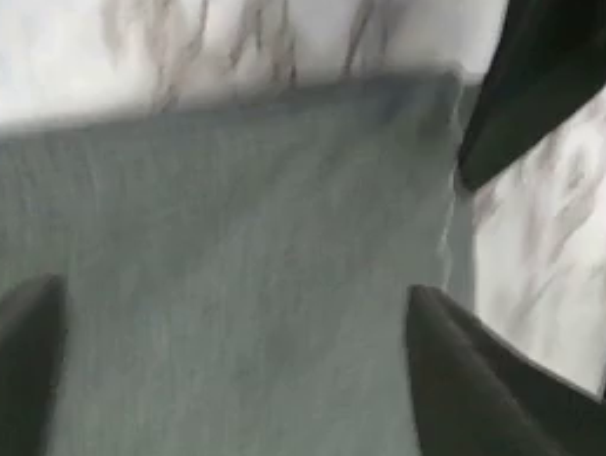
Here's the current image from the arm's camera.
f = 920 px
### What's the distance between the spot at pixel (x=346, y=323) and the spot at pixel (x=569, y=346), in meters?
0.213 metres.

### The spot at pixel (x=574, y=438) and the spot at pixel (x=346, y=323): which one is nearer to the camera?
The spot at pixel (x=574, y=438).

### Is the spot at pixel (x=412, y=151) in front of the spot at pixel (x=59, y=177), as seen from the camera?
No.

